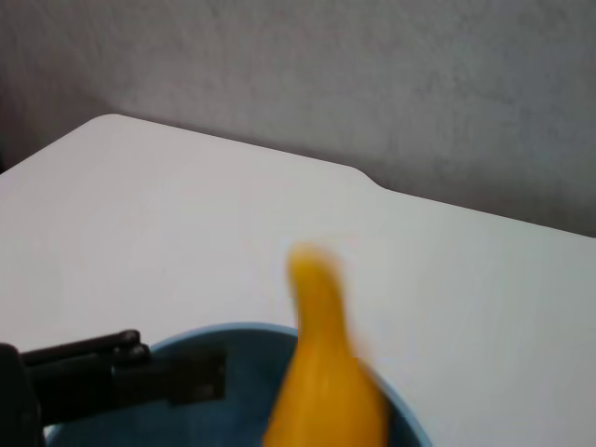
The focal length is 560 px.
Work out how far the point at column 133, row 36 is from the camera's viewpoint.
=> Maybe 66.6 centimeters.
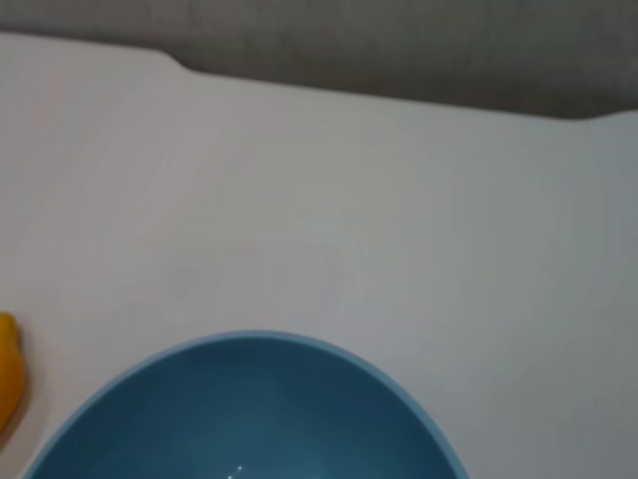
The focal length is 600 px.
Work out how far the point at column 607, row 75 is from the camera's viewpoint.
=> Maybe 45.7 centimeters.
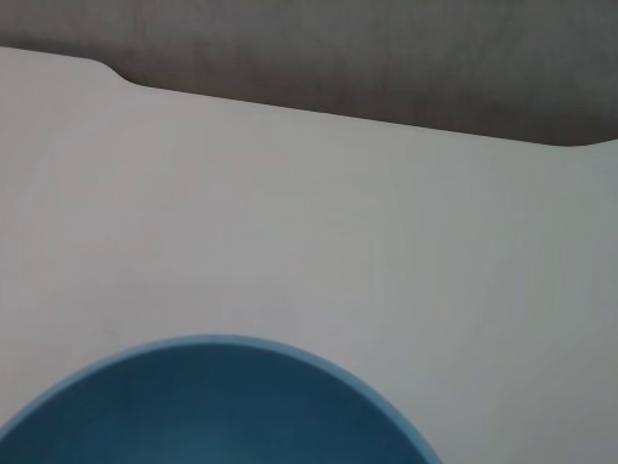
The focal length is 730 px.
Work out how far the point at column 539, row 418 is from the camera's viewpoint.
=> Maybe 33.6 centimeters.
